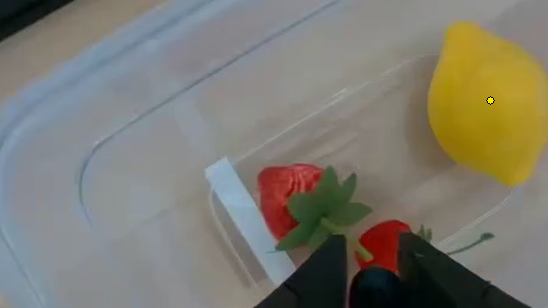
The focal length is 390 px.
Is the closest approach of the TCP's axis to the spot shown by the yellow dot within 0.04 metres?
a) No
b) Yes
a) No
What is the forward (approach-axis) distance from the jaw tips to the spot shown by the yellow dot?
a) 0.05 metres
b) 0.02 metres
a) 0.05 metres
